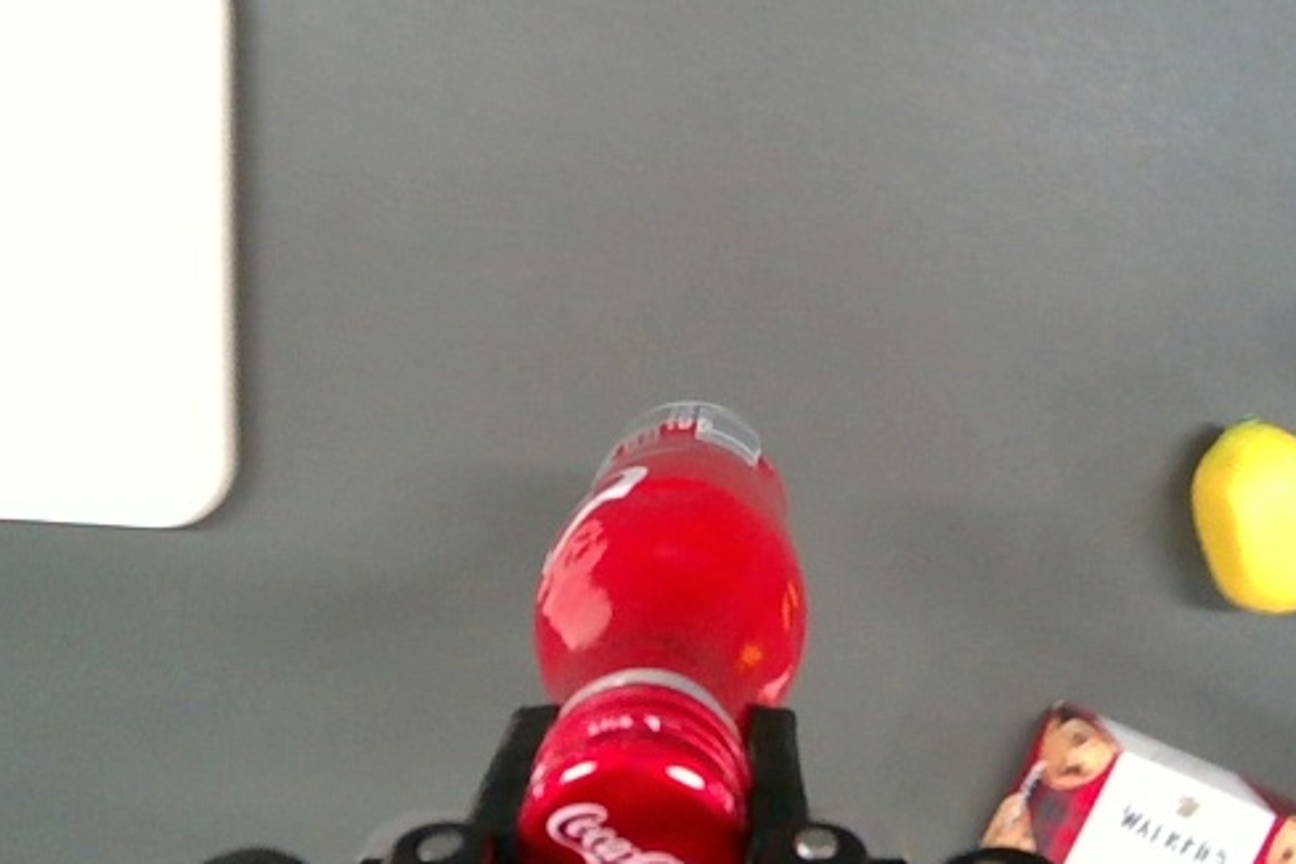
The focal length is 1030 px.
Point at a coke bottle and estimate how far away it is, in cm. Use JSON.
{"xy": [671, 618], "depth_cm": 16.2}
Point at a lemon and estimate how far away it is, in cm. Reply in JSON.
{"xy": [1265, 499], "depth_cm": 42.2}
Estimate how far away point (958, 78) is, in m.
0.447
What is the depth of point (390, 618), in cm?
48.6
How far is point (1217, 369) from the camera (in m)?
0.459
